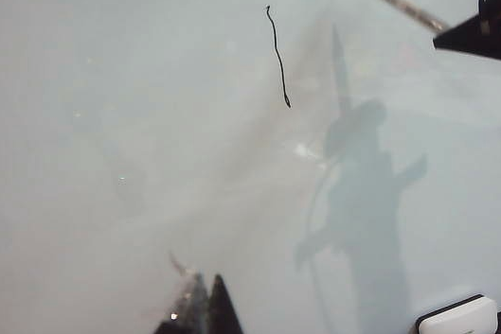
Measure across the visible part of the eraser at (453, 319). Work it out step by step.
Physical span ≈ 12.5 cm
Edge pixels: (418, 319), (497, 319)
Span in the image = 497 - 418 = 79 px
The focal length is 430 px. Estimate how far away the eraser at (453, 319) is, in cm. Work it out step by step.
Distance from the camera = focal length · physical span / span in the image = 430 · 12.5 / 79 = 68.0 cm
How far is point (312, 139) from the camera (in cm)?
56.4
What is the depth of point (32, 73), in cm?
46.9
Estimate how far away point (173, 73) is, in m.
0.51
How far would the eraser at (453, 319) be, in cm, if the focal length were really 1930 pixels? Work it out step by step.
Distance from the camera = focal length · physical span / span in the image = 1930 · 12.5 / 79 = 305.4 cm
